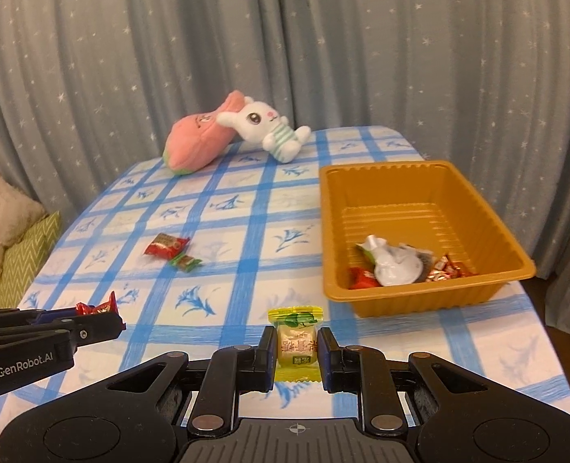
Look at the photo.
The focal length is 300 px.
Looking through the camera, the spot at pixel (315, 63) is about 74.3 cm away.
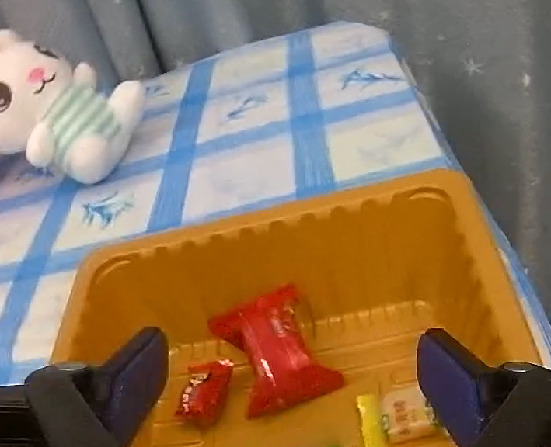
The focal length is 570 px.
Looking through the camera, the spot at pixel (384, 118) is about 46.0 cm away.
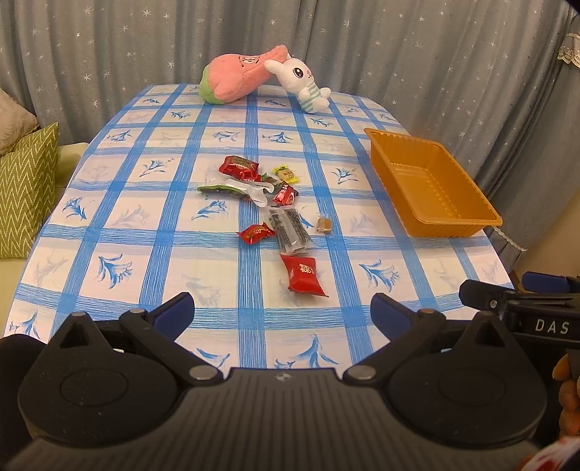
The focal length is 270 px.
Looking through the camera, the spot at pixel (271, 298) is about 30.6 cm away.
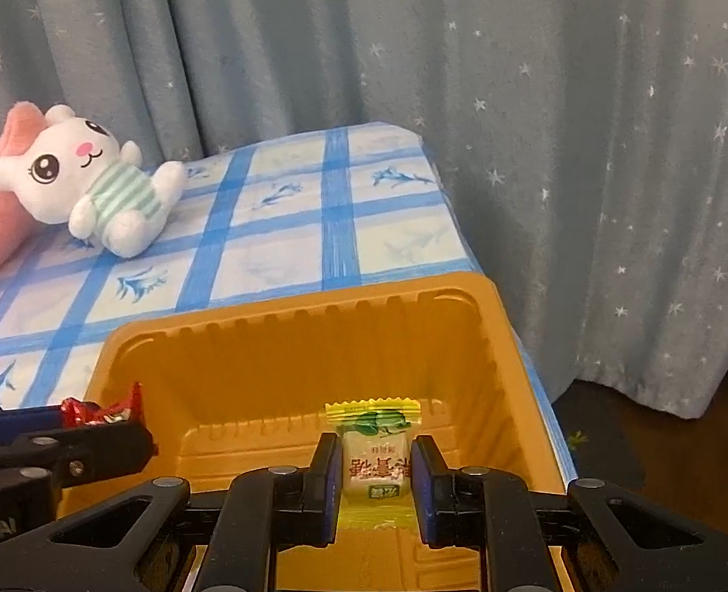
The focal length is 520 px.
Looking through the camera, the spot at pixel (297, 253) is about 42.3 cm away.
